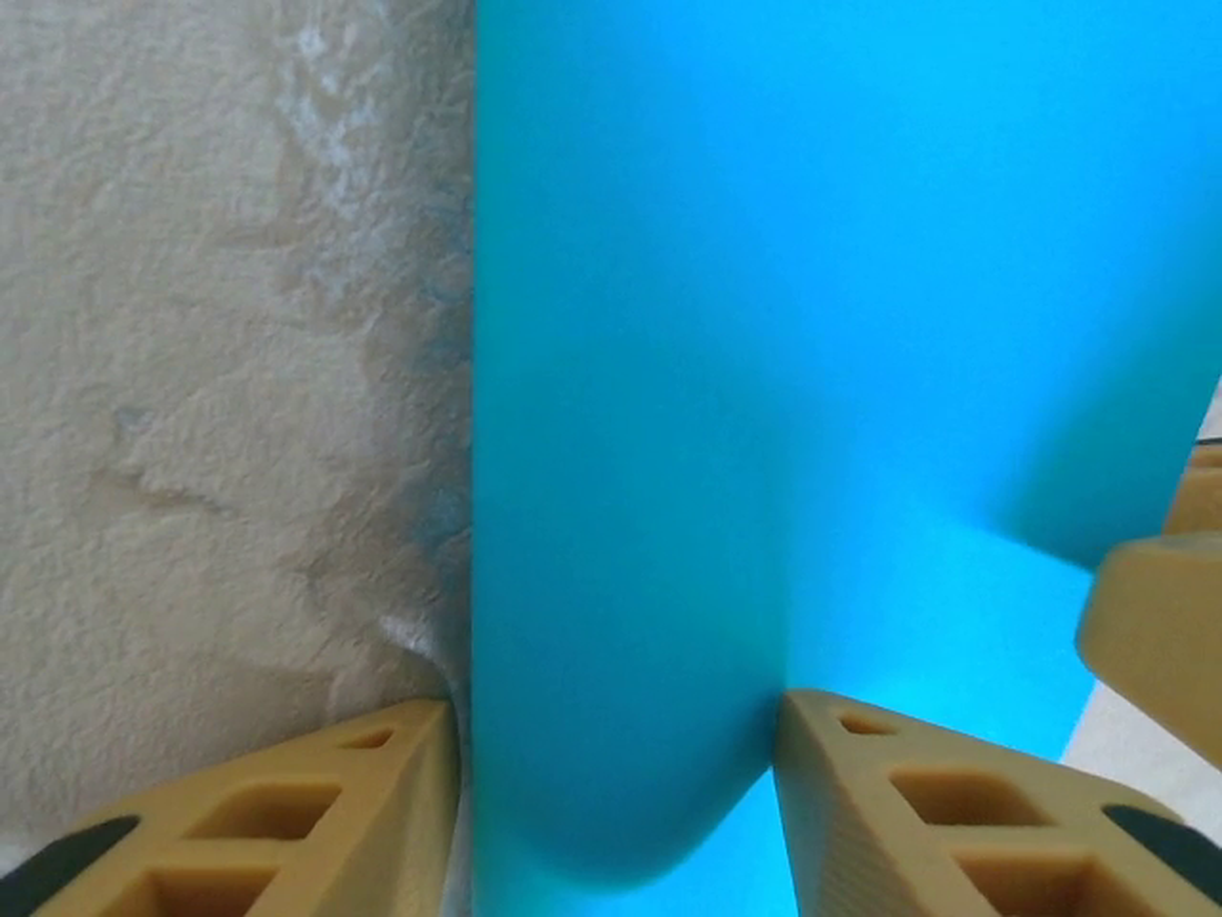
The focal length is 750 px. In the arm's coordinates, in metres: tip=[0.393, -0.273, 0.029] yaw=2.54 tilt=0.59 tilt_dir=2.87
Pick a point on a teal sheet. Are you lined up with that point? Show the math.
Teal sheet: pixel (850, 316)
Where the gripper would land: (609, 725)
Offset right in the picture ~ 0.022 m
Offset up in the picture ~ 0.051 m
Picture right, in the arm's axes = (cos(yaw), sin(yaw)) = (cos(2.54), sin(2.54)) = (-0.824, 0.566)
Picture up, in the arm's axes = (-sin(yaw), cos(yaw)) = (-0.566, -0.824)
Move = offset right * picture right + offset up * picture up = 0.022 * (-0.824, 0.566) + 0.051 * (-0.566, -0.824) = (-0.047, -0.030) m
Goal = tip + move = (0.393, -0.273) + (-0.047, -0.030) = (0.346, -0.303) m
Length of the move = sqrt((-0.047)**2 + (-0.030)**2) = 0.056 m
Lined up (within 0.02 m)? 0.056 >= 0.02, so no
